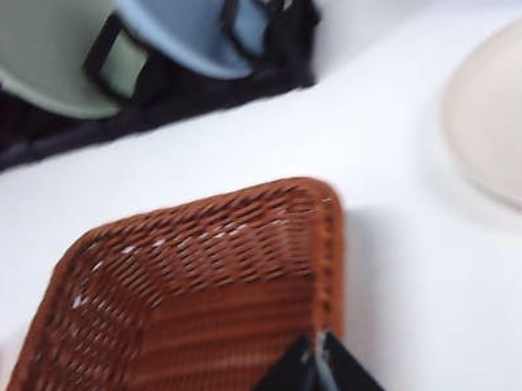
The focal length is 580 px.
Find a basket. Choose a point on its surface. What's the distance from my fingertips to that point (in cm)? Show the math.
Where the fingertips would meet: pixel (316, 349), depth ≈ 13.4 cm
Basket: pixel (172, 308), depth ≈ 39.5 cm
Forward = object depth - fingertip depth = 39.5 - 13.4 = 26.1 cm
Right of the fingertips ≈ -9.8 cm
Down from the fingertips ≈ 2.3 cm
Straight-line distance = √(forward² + right² + down²) = √(26.1² + (-9.8)² + 2.3²) = 28.0 cm
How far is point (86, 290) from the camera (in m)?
0.359
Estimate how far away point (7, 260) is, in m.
0.513
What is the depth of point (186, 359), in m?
0.363
